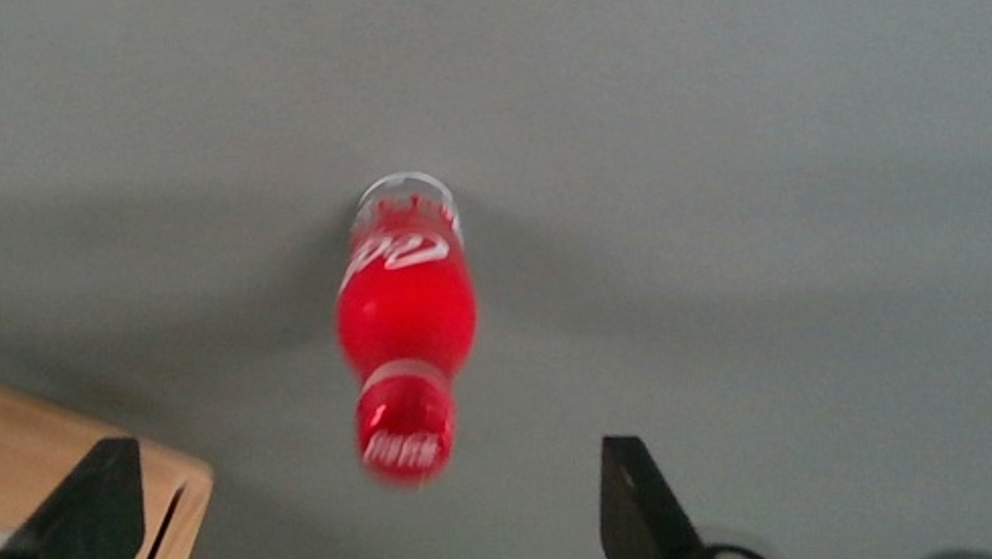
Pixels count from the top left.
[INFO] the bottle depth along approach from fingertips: 0.116 m
